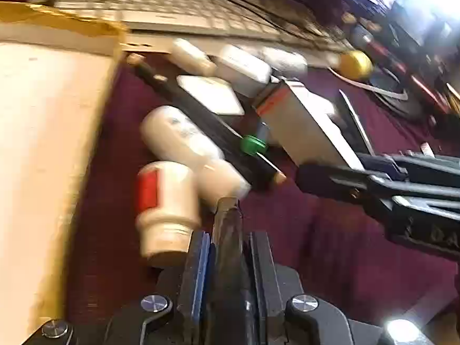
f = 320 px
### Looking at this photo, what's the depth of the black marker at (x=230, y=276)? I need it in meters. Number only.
0.093

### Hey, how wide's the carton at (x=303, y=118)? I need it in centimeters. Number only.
3.2

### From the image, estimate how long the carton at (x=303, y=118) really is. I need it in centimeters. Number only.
5.3

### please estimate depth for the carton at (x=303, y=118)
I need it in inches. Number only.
6.8

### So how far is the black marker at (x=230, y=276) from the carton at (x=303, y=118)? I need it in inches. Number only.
4.1

